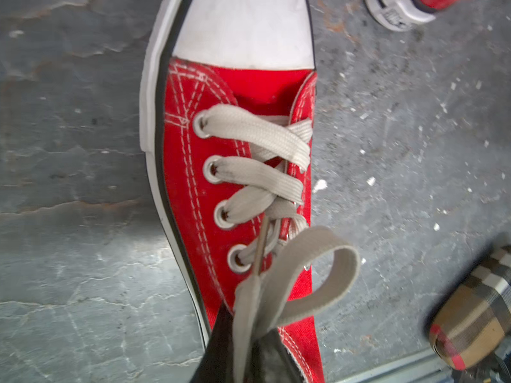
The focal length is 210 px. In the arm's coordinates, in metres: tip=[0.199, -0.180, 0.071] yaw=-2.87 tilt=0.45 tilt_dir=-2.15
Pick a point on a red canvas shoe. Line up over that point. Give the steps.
Red canvas shoe: pixel (227, 93)
Where the gripper would land: (217, 245)
Error right in the picture ≈ -0.006 m, ignoring height (the point only appears right of the landing spot because of the viewpoint)
Error up in the picture ≈ 0.084 m
Picture right, in the arm's axes = (cos(yaw), sin(yaw)) = (cos(-2.87), sin(-2.87)) = (-0.963, -0.268)
Picture up, in the arm's axes = (-sin(yaw), cos(yaw)) = (0.268, -0.963)
Move = error right × picture right + error up × picture up = -0.006 × (-0.963, -0.268) + 0.084 × (0.268, -0.963) = (0.028, -0.079) m
New position = tip + move = (0.199, -0.180) + (0.028, -0.079) = (0.227, -0.259) m
Length of the move = √(0.028² + (-0.079)²) = 0.084 m
Already lined up (within 0.02 m)? 0.084 ≥ 0.02, so no
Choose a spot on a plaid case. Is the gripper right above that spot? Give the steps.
Plaid case: pixel (483, 309)
Where the gripper would land: (217, 245)
Error right in the picture ≈ 0.284 m
Error up in the picture ≈ -0.101 m
Picture right, in the arm's axes = (cos(yaw), sin(yaw)) = (cos(-2.87), sin(-2.87)) = (-0.963, -0.268)
Picture up, in the arm's axes = (-sin(yaw), cos(yaw)) = (0.268, -0.963)
Move = error right × picture right + error up × picture up = 0.284 × (-0.963, -0.268) + (-0.101) × (0.268, -0.963) = (-0.301, 0.021) m
New position = tip + move = (0.199, -0.180) + (-0.301, 0.021) = (-0.102, -0.159) m
Length of the move = √((-0.301)² + 0.021²) = 0.302 m
Lined up (within 0.02 m)? 0.302 ≥ 0.02, so no
